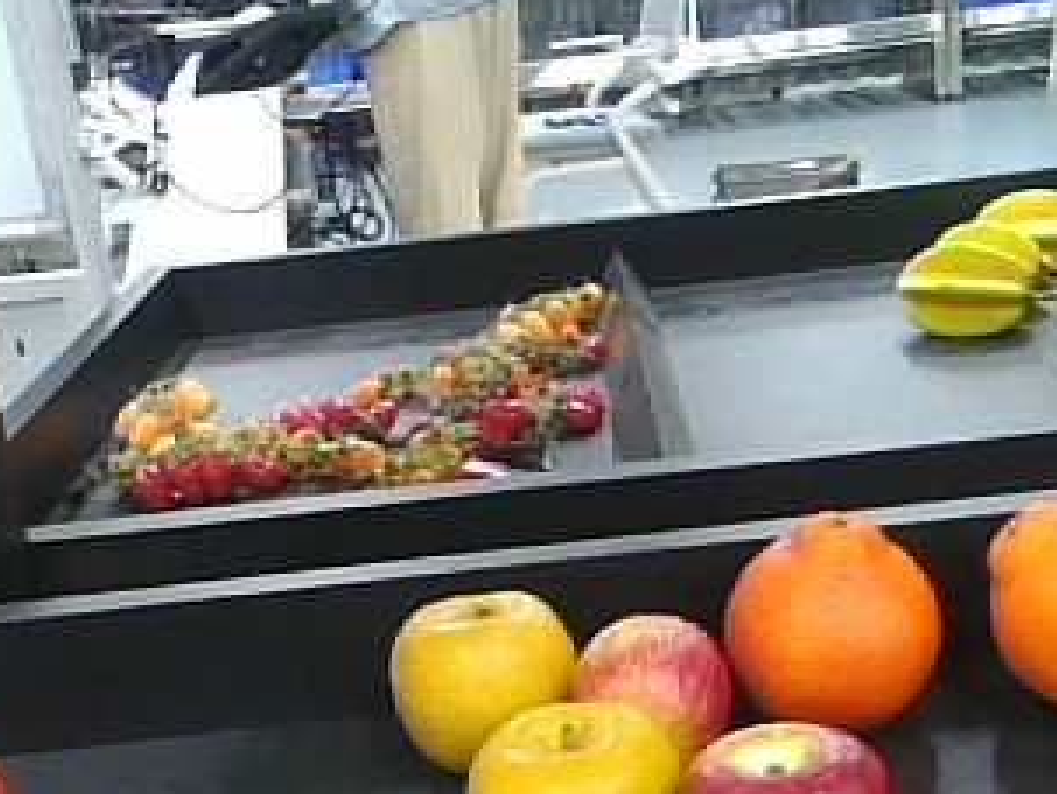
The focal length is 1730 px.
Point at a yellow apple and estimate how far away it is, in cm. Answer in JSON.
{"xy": [477, 659], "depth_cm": 73.6}
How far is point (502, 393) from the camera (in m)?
1.25
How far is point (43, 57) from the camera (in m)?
1.42
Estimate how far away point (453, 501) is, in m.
0.92
